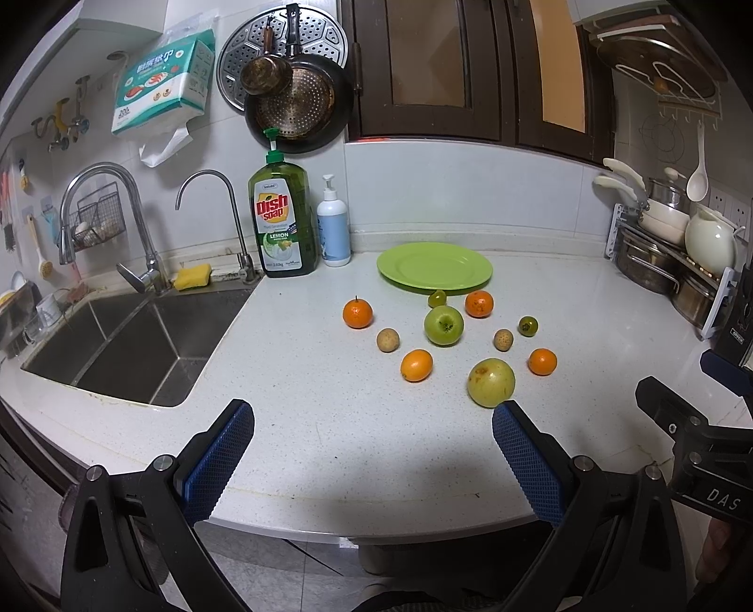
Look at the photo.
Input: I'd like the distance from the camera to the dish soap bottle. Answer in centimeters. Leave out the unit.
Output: 49.3
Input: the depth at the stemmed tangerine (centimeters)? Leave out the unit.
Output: 38.5
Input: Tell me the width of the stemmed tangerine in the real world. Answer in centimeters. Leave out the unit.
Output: 4.1
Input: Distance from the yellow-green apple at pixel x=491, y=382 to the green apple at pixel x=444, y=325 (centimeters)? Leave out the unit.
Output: 10.5
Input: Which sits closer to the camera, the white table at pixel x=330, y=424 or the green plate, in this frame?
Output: white table
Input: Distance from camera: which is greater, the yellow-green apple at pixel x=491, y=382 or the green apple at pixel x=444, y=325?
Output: green apple
